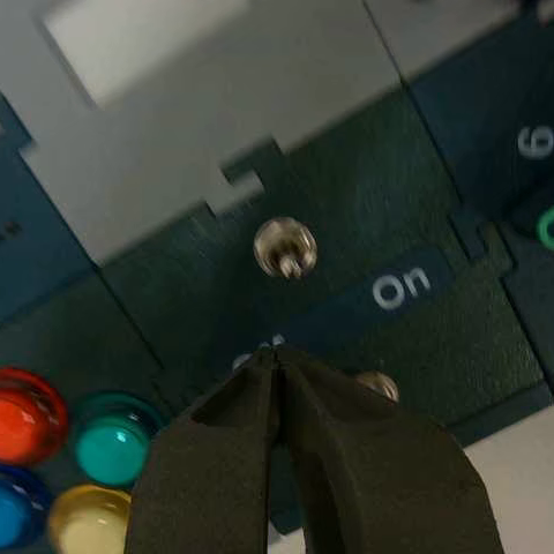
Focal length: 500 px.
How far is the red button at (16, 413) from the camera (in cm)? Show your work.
Actual size: about 2.9 cm
Endpoints: (16, 368), (16, 464)
Apparent size = 464 - 368 = 96 px
Depth = focal length * actual size / apparent size = 500 * 2.9 / 96 = 15.1 cm
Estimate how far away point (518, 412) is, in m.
0.15
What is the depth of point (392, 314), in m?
0.15
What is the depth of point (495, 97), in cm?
13.2
